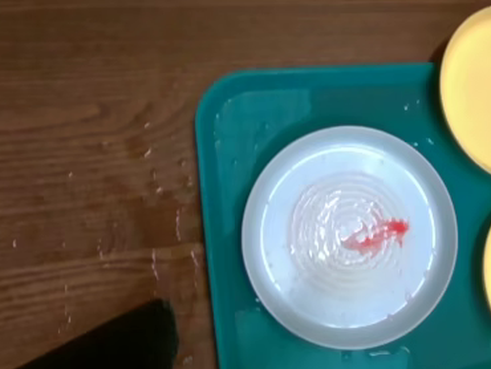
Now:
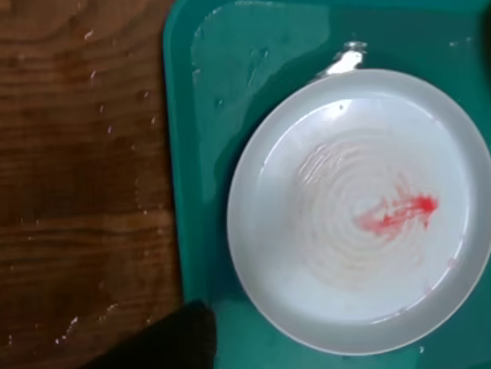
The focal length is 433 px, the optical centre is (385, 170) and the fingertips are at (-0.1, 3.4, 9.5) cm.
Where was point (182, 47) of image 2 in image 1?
[208, 126]
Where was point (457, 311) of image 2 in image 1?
[432, 311]
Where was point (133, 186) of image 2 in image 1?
[175, 225]
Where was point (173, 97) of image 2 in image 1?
[202, 161]
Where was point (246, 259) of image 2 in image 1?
[259, 277]
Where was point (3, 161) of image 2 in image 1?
[90, 212]
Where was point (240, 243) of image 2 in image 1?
[253, 265]
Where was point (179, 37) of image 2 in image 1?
[206, 120]
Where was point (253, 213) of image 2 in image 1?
[262, 241]
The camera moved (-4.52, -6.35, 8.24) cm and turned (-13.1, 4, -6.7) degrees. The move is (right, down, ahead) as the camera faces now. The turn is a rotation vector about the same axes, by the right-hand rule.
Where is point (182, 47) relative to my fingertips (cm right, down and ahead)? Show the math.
Match in image 1: (208, 126)
Lens distortion: small
Corrected for the turn = (208, 126) rotated by (13.1, -4, 6.7) degrees = (173, -6)
Disparity in y = -6 − 47 = -53 px
Pixels from centre = -6 − 170 = -176 px
Depth = (focal length × move down − pixels from centre × move ahead) / disparity = (433 × (-6.35) − (-176) × 8.24) / (-53) = (-2749.55 − (-1450.24)) / (-53) = -1299.31 / (-53) = 24.5 cm
Right of the camera = (x − centre x) × depth / focal length = (182 − 385) × 24.5 / 433 = -11.5 cm
Down from the camera = (y − centre y) × depth / focal length = (47 − 170) × 24.5 / 433 = -7.0 cm
Offset = (right, down, depth) − fingertips = (-11.5, -7.0, 24.5) − (-0.1, 3.4, 9.5) = (-11.4, -10.4, 15.0) cm
Between the fingers? no
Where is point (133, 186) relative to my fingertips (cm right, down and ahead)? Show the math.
Match in image 1: (175, 225)
Lens distortion: small
Corrected for the turn = (175, 225) rotated by (13.1, -4, 6.7) degrees = (136, 98)
Disparity in y = 98 − 186 = -88 px
Pixels from centre = 98 − 170 = -72 px
Depth = (focal length × move down − pixels from centre × move ahead) / disparity = (433 × (-6.35) − (-72) × 8.24) / (-88) = (-2749.55 − (-593.28)) / (-88) = -2156.27 / (-88) = 24.5 cm
Right of the camera = (x − centre x) × depth / focal length = (133 − 385) × 24.5 / 433 = -14.3 cm
Down from the camera = (y − centre y) × depth / focal length = (186 − 170) × 24.5 / 433 = 0.9 cm
Offset = (right, down, depth) − fingertips = (-14.3, 0.9, 24.5) − (-0.1, 3.4, 9.5) = (-14.2, -2.5, 15.0) cm
Between the fingers? no
